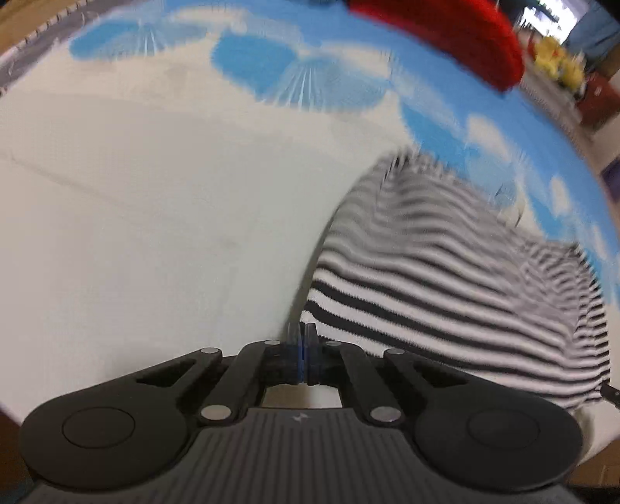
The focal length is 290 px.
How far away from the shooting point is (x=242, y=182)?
0.230m

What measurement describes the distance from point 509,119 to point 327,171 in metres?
0.666

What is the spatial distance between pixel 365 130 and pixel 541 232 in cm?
36.2

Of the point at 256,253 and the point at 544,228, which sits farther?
the point at 544,228

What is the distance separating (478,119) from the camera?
1.518ft

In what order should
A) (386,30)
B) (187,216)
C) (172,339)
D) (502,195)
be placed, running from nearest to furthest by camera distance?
(172,339), (187,216), (502,195), (386,30)

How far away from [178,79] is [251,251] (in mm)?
233

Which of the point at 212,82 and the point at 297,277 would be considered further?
the point at 212,82

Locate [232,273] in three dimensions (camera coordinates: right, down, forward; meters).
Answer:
(-0.050, 0.010, 0.199)

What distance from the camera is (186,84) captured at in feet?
0.852

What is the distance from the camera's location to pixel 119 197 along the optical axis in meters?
0.194

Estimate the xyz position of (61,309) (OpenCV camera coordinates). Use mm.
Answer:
(-173, 36, 150)

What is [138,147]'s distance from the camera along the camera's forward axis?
21.5 cm

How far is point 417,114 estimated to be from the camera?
14.57 inches

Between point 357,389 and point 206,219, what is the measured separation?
176mm

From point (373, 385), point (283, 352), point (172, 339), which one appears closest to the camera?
point (373, 385)

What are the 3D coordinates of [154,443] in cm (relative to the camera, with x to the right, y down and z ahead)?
(-3.1, 3.8, 4.5)

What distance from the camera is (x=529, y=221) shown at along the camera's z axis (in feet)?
1.210

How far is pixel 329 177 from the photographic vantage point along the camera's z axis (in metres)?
0.258

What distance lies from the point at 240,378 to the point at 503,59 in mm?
935

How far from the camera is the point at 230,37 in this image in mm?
323

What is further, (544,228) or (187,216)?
(544,228)

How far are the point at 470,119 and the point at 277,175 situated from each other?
45.0 centimetres
